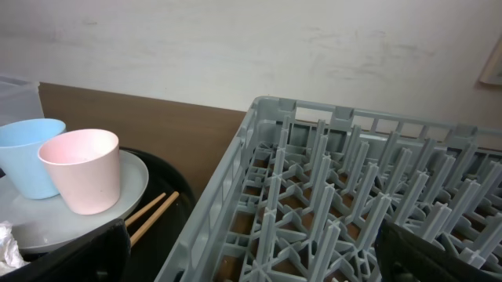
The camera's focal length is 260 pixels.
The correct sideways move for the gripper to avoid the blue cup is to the right.
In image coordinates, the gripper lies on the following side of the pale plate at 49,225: right.
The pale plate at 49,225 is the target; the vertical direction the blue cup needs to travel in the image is down.
